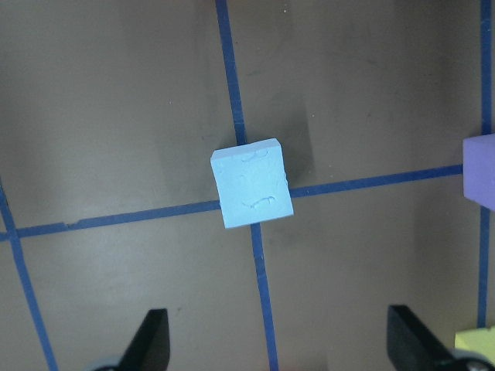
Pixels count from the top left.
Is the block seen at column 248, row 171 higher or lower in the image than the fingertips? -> higher
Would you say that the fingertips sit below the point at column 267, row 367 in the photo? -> no
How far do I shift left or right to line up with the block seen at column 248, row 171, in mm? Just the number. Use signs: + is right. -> -13
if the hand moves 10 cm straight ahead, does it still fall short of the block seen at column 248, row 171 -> yes
